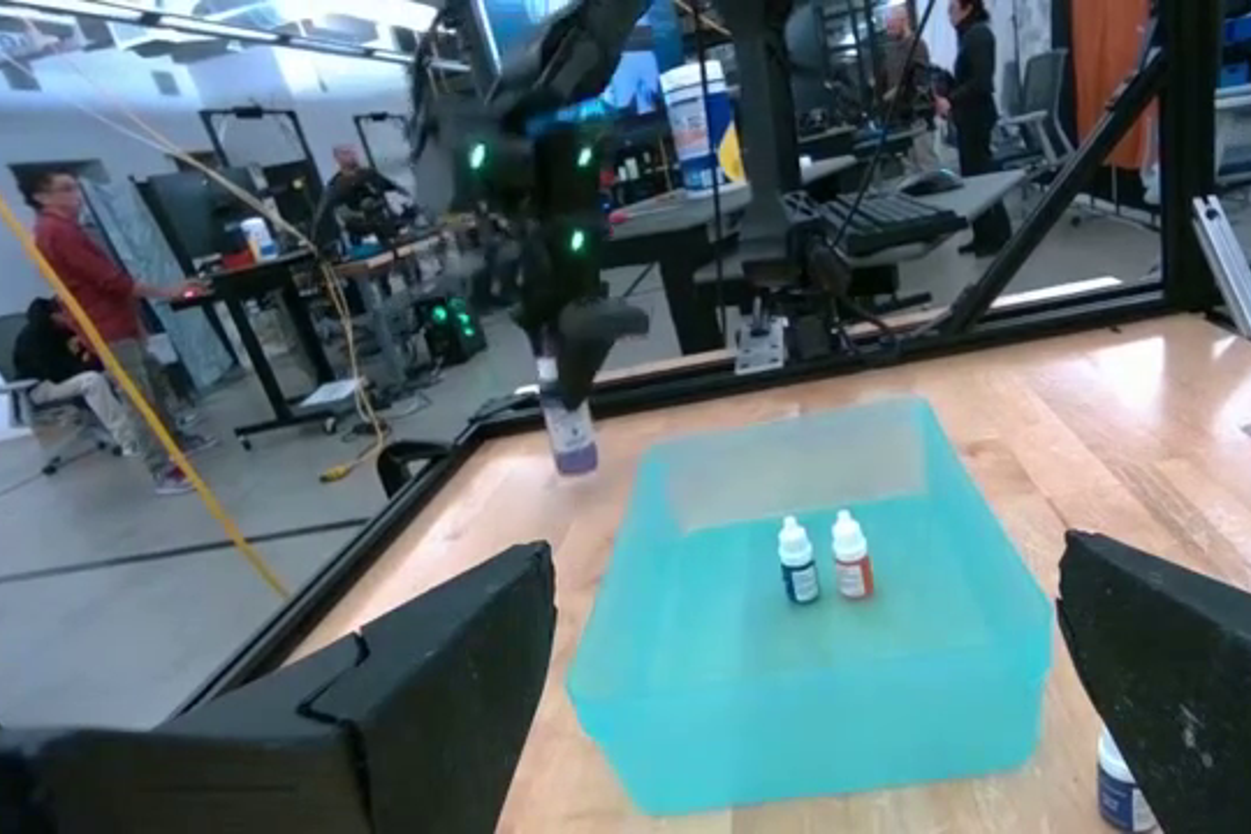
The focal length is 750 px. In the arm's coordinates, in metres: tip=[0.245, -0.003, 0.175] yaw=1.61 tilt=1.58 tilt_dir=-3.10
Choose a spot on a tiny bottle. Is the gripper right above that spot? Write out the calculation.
Tiny bottle: at (795, 547)
Spot straight below the gripper: below the picture
Error right in the picture ≈ -0.007 m
Error up in the picture ≈ 0.267 m
Picture right, in the arm's axes = (cos(yaw), sin(yaw)) = (cos(1.61), sin(1.61)) = (-0.039, 0.999)
Picture up, in the arm's axes = (-sin(yaw), cos(yaw)) = (-0.999, -0.039)
Move = error right * picture right + error up * picture up = -0.007 * (-0.039, 0.999) + 0.267 * (-0.999, -0.039) = (-0.266, -0.017) m
Target = tip + move = (0.245, -0.003) + (-0.266, -0.017) = (-0.021, -0.020) m
Distance to move = sqrt((-0.266)^2 + (-0.017)^2) = 0.267 m
Lined up (within 0.02 m)? 0.267 >= 0.02, so no
